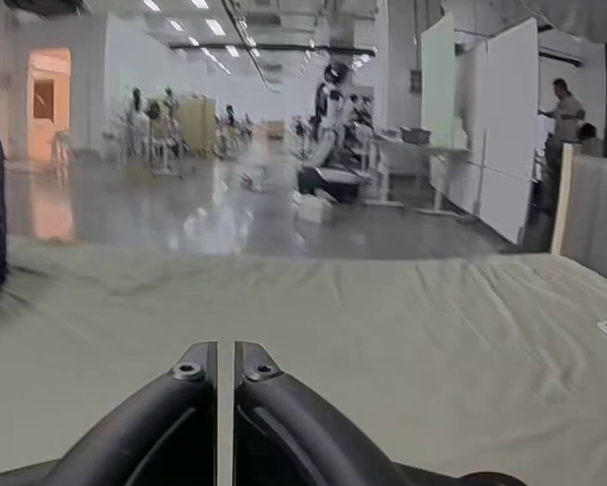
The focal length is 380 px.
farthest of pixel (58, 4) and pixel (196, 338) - Pixel (58, 4).
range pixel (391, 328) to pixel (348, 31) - 23.9 feet.
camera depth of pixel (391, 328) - 2.5 feet.
